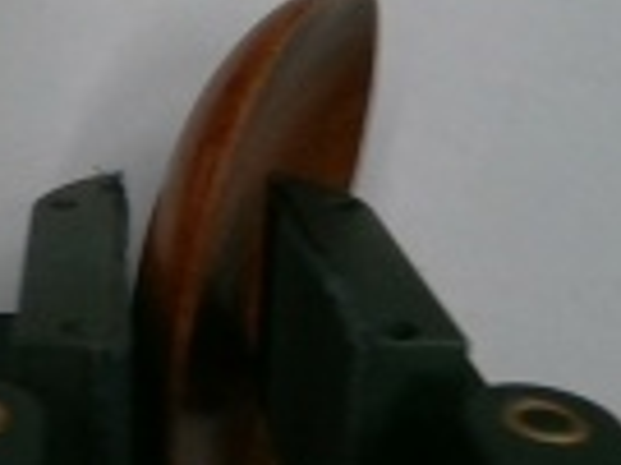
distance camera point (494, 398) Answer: around 0.074 m
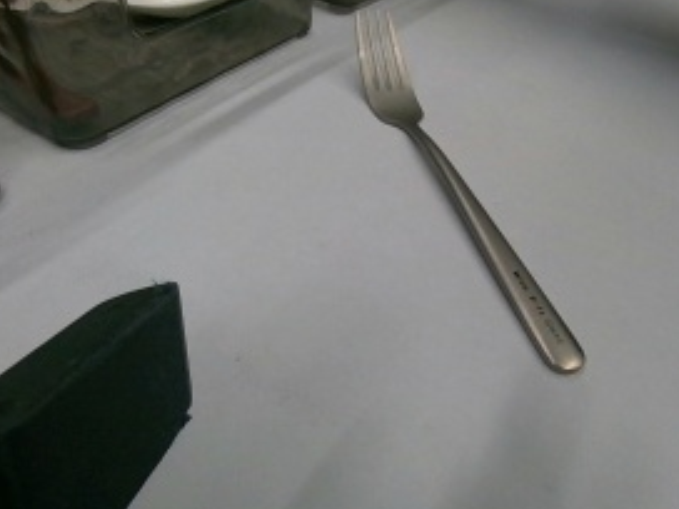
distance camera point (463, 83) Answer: around 0.276 m
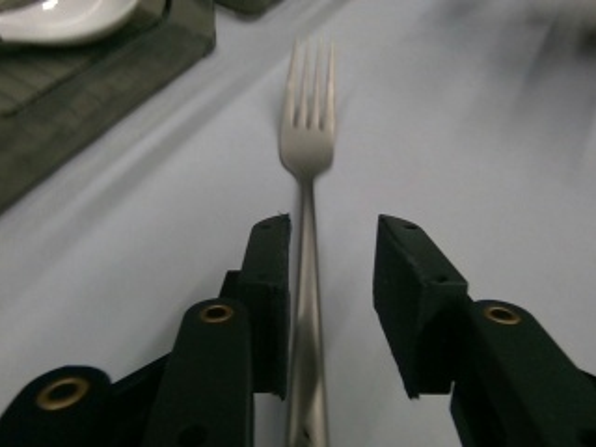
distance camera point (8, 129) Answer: around 0.130 m
